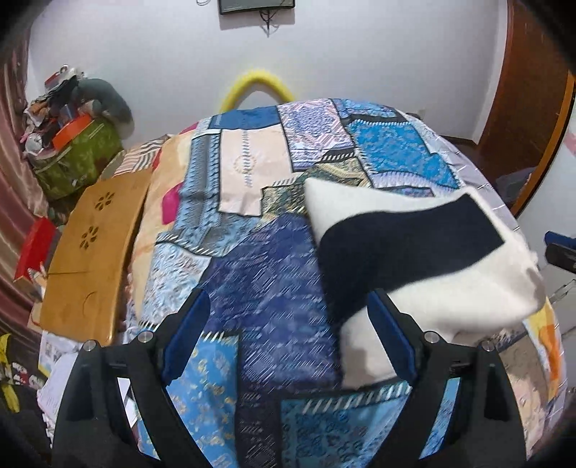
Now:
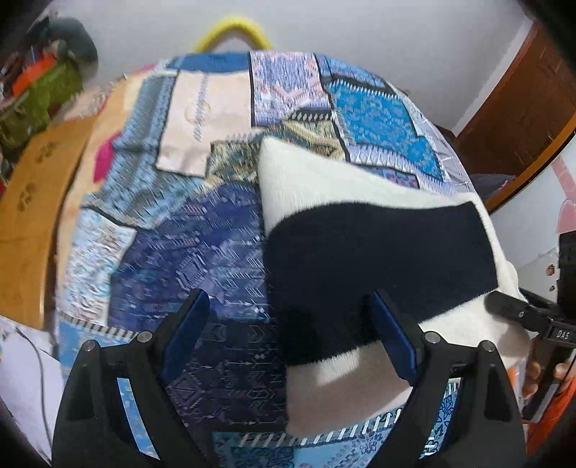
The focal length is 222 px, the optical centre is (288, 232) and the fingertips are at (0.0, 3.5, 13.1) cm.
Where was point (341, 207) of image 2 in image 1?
[364, 216]
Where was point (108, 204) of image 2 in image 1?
[182, 239]
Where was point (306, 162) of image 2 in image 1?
[340, 192]
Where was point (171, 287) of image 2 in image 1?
[247, 293]
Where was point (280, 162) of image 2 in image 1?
[320, 195]
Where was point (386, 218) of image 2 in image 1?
[400, 220]
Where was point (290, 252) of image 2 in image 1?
[335, 255]
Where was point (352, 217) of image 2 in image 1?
[375, 223]
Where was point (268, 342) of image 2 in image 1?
[325, 322]
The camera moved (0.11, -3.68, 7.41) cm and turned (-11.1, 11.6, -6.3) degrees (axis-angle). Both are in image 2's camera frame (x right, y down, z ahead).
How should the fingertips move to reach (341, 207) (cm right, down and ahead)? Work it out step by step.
Same point in image 1: (364, 216)
Lens distortion: small
Without the rotation = (364, 216) rotated by (11.1, -11.6, 6.3) degrees = (321, 179)
Disparity in y = 179 - 207 = -28 px
Pixels from centre = 179 - 232 = -53 px
Depth = (focal length * move down - pixels from centre * move ahead) / disparity = (222 * (-3.68) - (-53) * 7.41) / (-28) = (-816.96 - (-392.73)) / (-28) = -424.23 / (-28) = 15.2 cm
Right of the camera = (x - centre x) * depth / focal length = (341 - 288) * 15.2 / 222 = 3.6 cm
Down from the camera = (y - centre y) * depth / focal length = (207 - 232) * 15.2 / 222 = -1.7 cm
Offset = (right, down, depth) - fingertips = (3.6, -1.7, 15.2) - (0.0, 3.5, 13.1) = (3.6, -5.2, 2.1) cm
Between the fingers? no
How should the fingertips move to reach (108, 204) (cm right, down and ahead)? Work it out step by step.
Same point in image 1: (182, 239)
Lens distortion: too large to triangulate
Estimated depth ≈ 22.4 cm
Right of the camera ≈ -24.3 cm
Down from the camera ≈ -3.7 cm
Offset = (right, down, depth) - fingertips = (-24.3, -3.7, 22.4) - (0.0, 3.5, 13.1) = (-24.3, -7.2, 9.3) cm
Between the fingers? no
